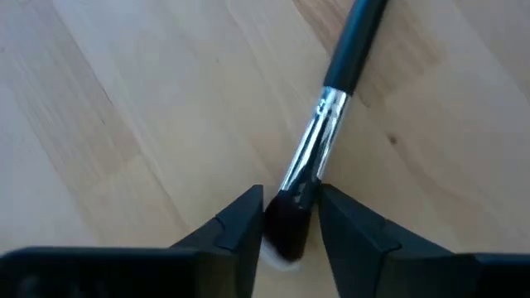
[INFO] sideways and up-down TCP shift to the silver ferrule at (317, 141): 0 inches to the right, 1 inch up.
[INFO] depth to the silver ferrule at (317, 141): 4 inches.
